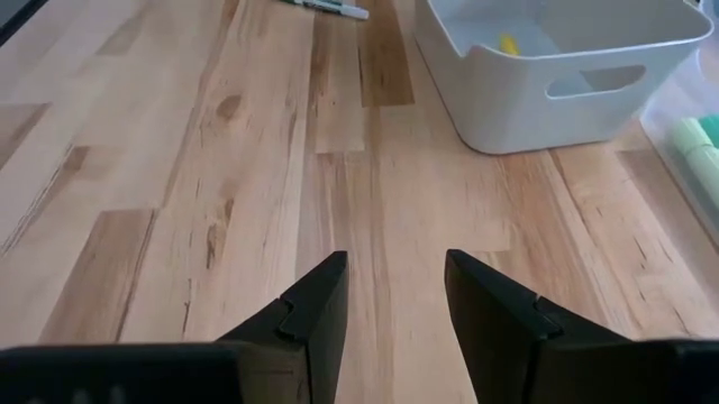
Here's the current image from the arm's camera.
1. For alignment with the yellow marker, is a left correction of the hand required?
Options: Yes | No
No
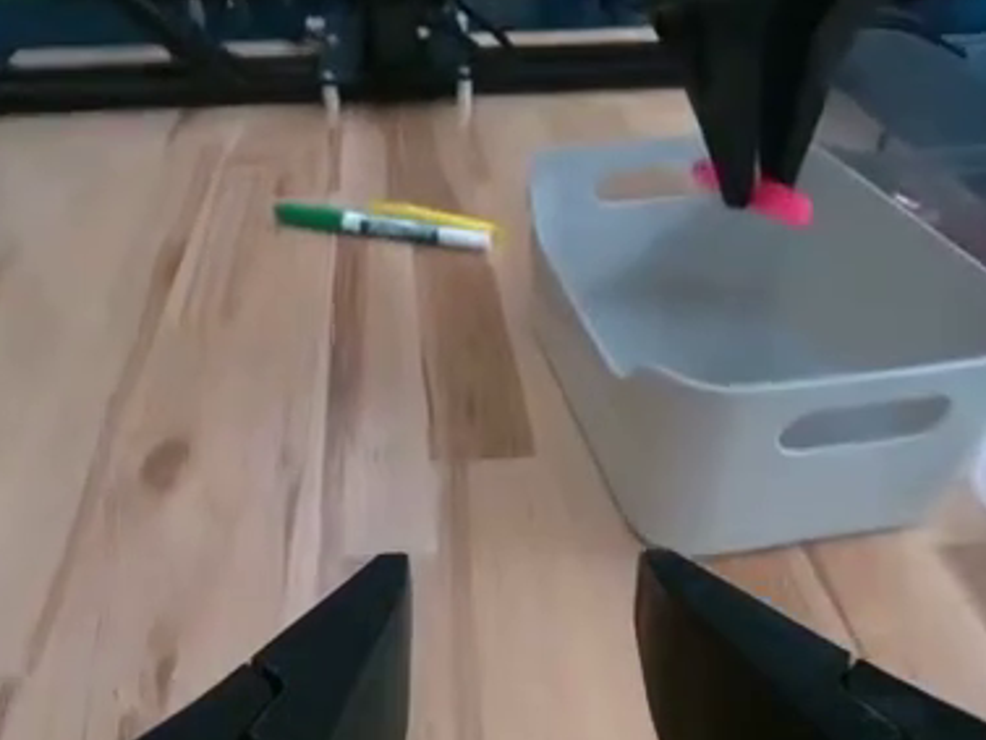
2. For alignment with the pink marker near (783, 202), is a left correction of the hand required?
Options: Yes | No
No
